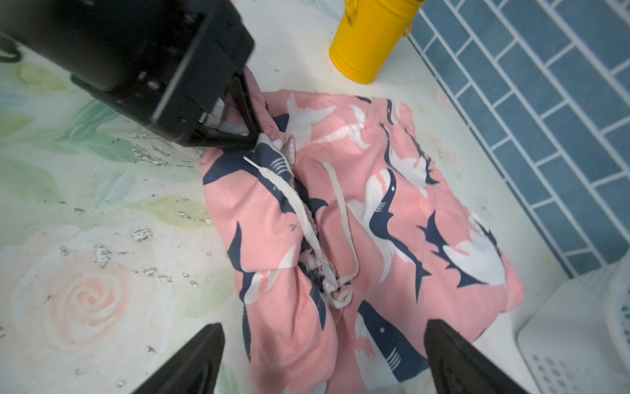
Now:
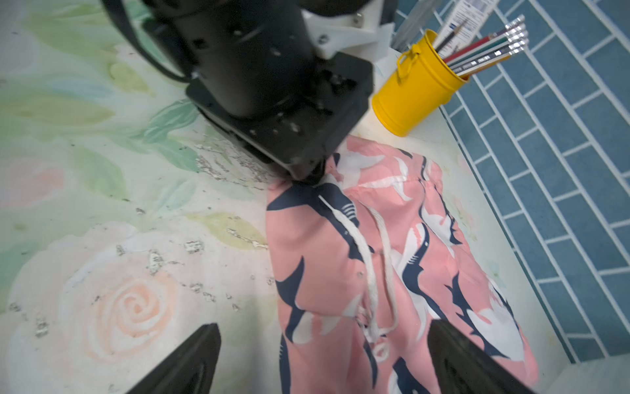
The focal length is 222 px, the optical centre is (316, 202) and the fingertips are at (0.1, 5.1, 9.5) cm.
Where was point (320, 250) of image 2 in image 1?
[252, 211]
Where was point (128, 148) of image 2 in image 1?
[56, 151]
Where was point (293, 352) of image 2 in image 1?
[250, 313]
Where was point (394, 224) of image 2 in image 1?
[350, 174]
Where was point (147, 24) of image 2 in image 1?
out of view
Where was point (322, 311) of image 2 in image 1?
[263, 269]
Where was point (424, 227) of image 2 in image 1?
[390, 172]
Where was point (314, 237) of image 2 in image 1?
[248, 200]
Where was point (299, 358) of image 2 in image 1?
[253, 316]
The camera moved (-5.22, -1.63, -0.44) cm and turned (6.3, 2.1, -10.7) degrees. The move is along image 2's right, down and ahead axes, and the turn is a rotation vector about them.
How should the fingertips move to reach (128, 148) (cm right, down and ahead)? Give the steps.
Match in image 1: (56, 151)
Lens distortion: small
Without the rotation = (56, 151) rotated by (-6.3, -2.1, 10.7) degrees = (57, 126)
Parallax in x = 57 - 128 = -71 px
Pixels from centre = 57 - 316 = -259 px
Depth = (focal length * move right - pixels from centre * move ahead) / parallax = (222 * (-5.22) - (-259) * (-0.44)) / (-71) = (-1158.84 - 113.96) / (-71) = -1272.8 / (-71) = 17.9 cm
Right of the camera: about -15.2 cm
Down from the camera: about -4.1 cm
From the fingertips = (right, down, depth) - fingertips = (-15.2, -4.1, 17.9) - (0.1, 5.1, 9.5) = (-15.3, -9.2, 8.4) cm
Would closing now pinch that exact spot? no
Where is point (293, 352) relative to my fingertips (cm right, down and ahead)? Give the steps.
Match in image 1: (250, 313)
Lens distortion: small
Without the rotation = (250, 313) rotated by (-6.3, -2.1, 10.7) degrees = (213, 331)
Parallax in x = 213 - 293 = -80 px
Pixels from centre = 213 - 316 = -103 px
Depth = (focal length * move right - pixels from centre * move ahead) / parallax = (222 * (-5.22) - (-103) * (-0.44)) / (-80) = (-1158.84 - 45.32) / (-80) = -1204.16 / (-80) = 15.1 cm
Right of the camera: about -1.6 cm
Down from the camera: about 9.6 cm
From the fingertips = (right, down, depth) - fingertips = (-1.6, 9.6, 15.1) - (0.1, 5.1, 9.5) = (-1.7, 4.5, 5.6) cm
Would closing now pinch that exact spot? no
